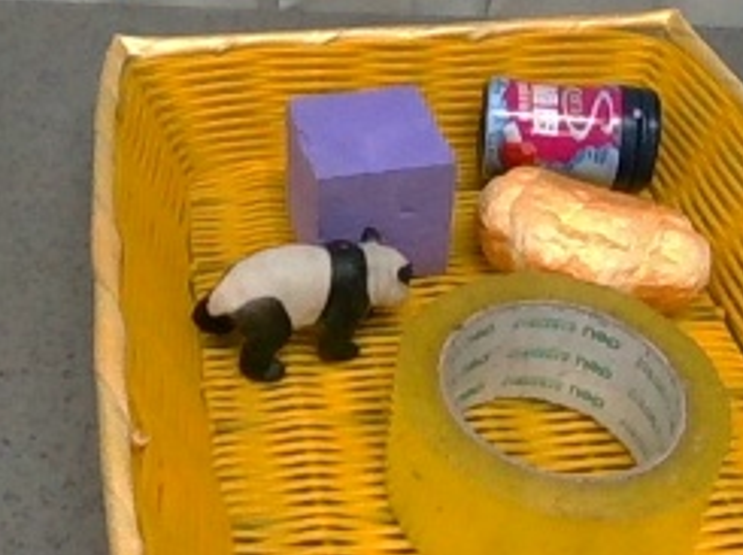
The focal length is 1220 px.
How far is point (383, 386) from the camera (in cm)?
47.4
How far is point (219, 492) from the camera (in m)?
0.417
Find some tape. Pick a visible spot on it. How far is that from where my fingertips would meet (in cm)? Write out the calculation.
Where the fingertips would meet: pixel (424, 331), depth ≈ 10.2 cm
Tape: pixel (562, 547), depth ≈ 36.9 cm
Forward = object depth − fingertip depth = 36.9 − 10.2 = 26.7 cm
Right of the fingertips ≈ 6.9 cm
Down from the fingertips ≈ 11.5 cm
Total distance = √(forward² + right² + down²) = √(26.7² + 6.9² + 11.5²) = 29.9 cm
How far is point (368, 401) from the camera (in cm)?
46.7
